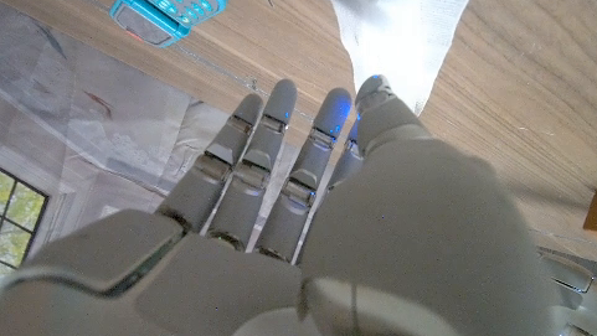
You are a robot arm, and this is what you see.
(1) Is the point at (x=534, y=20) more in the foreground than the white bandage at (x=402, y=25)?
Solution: yes
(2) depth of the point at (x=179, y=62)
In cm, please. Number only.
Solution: 39.7
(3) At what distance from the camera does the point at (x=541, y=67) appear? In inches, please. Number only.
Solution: 6.4
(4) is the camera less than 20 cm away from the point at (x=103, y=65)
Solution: no
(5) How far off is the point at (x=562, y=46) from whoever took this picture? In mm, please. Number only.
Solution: 146
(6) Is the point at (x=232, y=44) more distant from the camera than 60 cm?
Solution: no
